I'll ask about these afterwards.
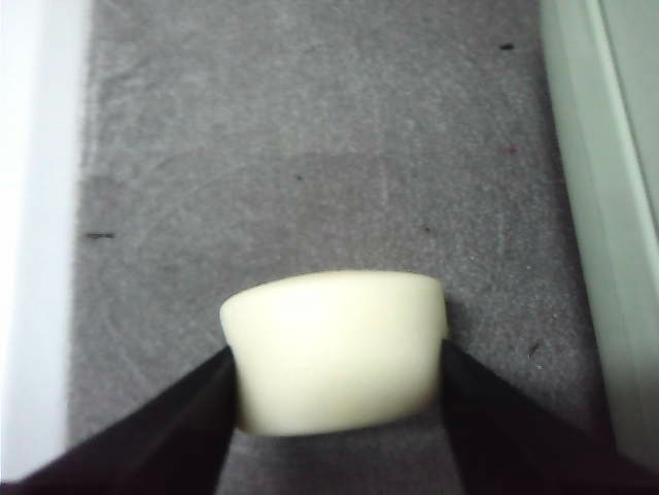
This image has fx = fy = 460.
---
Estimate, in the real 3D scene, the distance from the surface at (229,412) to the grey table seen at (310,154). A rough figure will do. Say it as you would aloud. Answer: Three inches
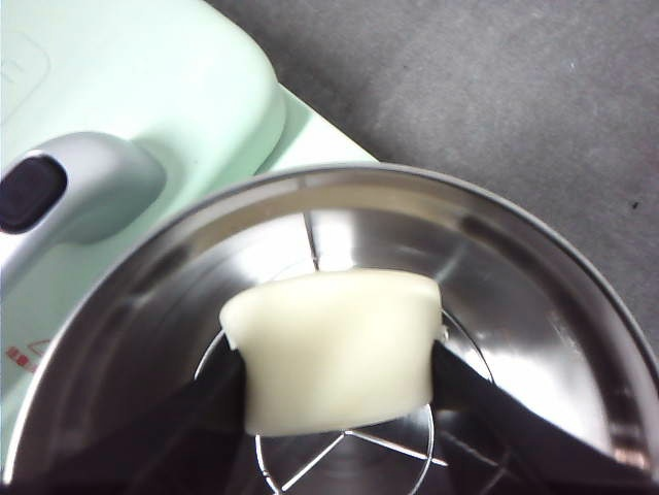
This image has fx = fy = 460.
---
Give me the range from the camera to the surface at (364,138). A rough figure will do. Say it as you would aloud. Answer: Ten inches
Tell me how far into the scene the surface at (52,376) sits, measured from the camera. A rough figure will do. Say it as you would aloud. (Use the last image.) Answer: Four inches
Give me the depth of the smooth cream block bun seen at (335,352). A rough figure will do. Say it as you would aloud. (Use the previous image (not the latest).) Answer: Four inches
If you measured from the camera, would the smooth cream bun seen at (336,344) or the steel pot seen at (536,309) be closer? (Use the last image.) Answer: The smooth cream bun
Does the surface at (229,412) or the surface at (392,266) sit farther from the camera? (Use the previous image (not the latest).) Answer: The surface at (392,266)
